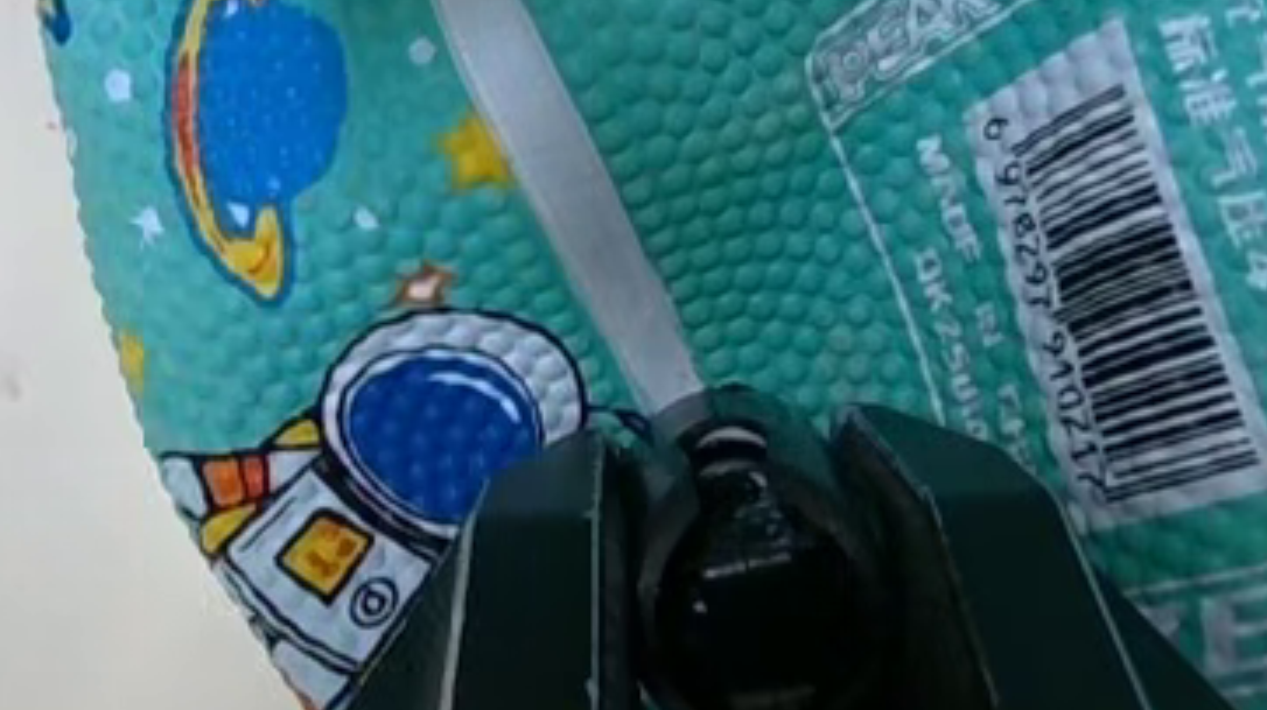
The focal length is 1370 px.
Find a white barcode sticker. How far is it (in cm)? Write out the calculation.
Location: (1156, 410)
Edge pixels: (1030, 75), (1187, 509)
Size in the image = sqrt((1187 - 1030)^2 + (509 - 75)^2) = 462 px
Physical size: about 3.1 cm
Depth = focal length * physical size / size in the image = 1370 * 3.1 / 462 = 9.2 cm
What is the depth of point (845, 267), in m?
0.102
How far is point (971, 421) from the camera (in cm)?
9.7
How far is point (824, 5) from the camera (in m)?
0.101
